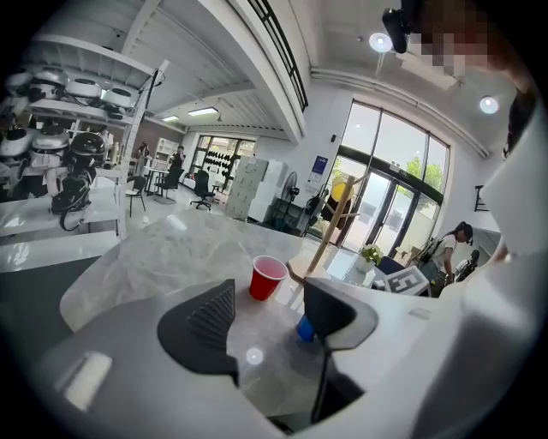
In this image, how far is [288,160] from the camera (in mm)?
3432

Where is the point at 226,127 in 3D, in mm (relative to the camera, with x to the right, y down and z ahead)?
(-1552, -3231, 4014)

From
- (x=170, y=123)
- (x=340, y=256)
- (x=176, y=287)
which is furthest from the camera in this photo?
(x=170, y=123)

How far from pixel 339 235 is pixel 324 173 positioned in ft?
5.73

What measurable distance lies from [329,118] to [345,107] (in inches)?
25.73

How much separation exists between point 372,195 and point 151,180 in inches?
238.30

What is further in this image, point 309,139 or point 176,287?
point 309,139

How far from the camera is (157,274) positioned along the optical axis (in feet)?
0.64

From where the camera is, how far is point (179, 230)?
0.37 metres

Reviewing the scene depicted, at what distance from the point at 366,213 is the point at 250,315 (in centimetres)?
390.5

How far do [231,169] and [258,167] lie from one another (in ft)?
5.12

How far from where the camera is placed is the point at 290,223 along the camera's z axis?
329.5 cm

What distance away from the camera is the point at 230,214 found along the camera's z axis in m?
3.57

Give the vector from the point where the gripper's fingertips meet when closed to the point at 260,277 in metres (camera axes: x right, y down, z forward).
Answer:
(-0.024, 0.058, 0.113)

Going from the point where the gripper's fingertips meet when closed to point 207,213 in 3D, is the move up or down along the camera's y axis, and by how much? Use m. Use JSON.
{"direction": "up", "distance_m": 0.070}

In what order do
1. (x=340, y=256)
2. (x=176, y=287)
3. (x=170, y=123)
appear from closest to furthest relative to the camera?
(x=176, y=287)
(x=340, y=256)
(x=170, y=123)

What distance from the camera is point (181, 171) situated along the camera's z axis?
3.01m

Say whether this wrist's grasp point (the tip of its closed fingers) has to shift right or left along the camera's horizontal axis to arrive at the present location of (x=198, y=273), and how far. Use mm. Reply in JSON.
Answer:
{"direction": "left", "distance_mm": 164}

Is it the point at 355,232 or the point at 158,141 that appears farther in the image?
the point at 158,141

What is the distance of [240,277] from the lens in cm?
29.0

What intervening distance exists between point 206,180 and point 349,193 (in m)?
4.11

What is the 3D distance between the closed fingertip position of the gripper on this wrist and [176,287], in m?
0.21

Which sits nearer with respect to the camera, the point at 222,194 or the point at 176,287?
the point at 176,287

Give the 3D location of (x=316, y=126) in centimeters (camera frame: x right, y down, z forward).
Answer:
(131.9, -252.4, 307.6)

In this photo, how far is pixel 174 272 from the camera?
0.22 meters

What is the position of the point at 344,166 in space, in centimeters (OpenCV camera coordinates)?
(206.7, -136.4, 312.5)

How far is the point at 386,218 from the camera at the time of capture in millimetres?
2798
